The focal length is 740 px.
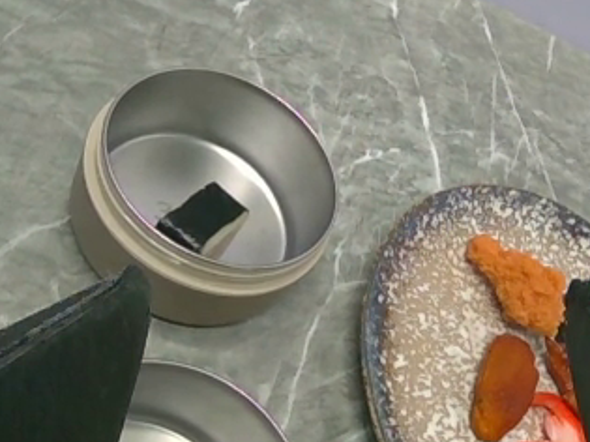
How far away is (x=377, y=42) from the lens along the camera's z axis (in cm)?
53.1

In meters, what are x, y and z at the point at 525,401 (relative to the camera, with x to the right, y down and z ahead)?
(0.122, 0.095, 0.377)

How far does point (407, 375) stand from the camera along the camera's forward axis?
369 mm

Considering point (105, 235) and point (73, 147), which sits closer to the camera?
point (105, 235)

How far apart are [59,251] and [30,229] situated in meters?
0.015

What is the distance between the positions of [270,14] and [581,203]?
0.884 feet

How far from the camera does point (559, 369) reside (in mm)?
408

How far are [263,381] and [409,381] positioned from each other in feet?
0.251

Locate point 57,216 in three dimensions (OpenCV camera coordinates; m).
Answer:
(-0.106, -0.002, 0.343)

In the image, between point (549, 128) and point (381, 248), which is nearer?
point (381, 248)

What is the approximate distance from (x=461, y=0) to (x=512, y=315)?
0.331 m

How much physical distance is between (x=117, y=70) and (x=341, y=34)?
0.176 m

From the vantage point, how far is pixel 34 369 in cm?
10.7

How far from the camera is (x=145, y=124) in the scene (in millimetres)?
364

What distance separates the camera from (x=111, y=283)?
5.50 inches

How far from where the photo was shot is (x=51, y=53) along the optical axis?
392 millimetres

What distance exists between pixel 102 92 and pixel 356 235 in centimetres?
15.6

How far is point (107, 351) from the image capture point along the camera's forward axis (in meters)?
0.133

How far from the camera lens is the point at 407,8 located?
0.575 metres

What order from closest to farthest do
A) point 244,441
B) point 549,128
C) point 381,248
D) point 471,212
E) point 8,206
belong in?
1. point 244,441
2. point 8,206
3. point 381,248
4. point 471,212
5. point 549,128

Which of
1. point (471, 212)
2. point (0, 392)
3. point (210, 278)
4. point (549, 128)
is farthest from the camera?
point (549, 128)

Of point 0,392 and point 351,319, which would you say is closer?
point 0,392

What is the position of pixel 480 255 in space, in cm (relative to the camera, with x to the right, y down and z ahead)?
(10.9, 2.0, 42.3)
